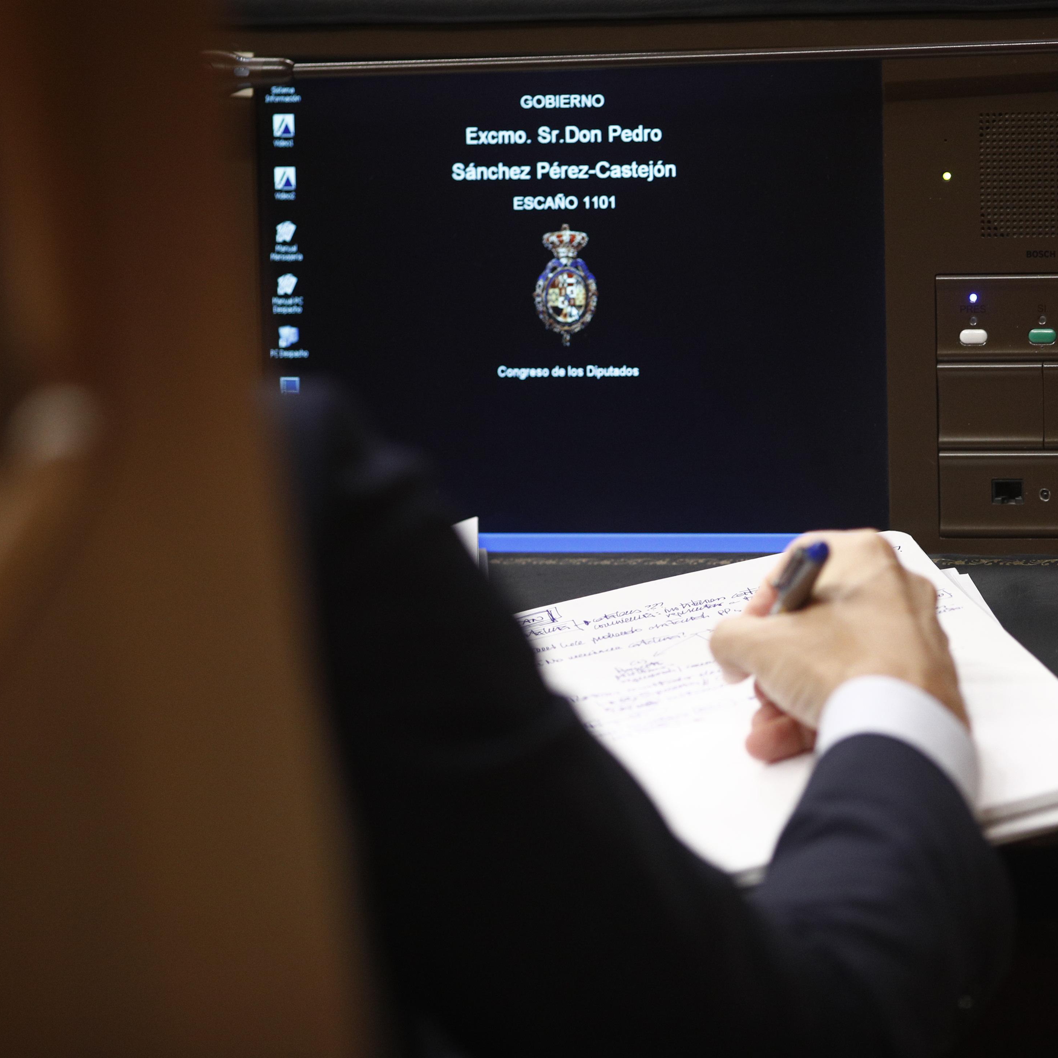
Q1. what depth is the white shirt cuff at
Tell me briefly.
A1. Maybe 77.2 centimeters.

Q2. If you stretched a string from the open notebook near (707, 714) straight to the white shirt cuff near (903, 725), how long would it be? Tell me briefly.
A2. approx 17.1 centimeters

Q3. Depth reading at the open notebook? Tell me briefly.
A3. About 92.5 centimeters from the camera.

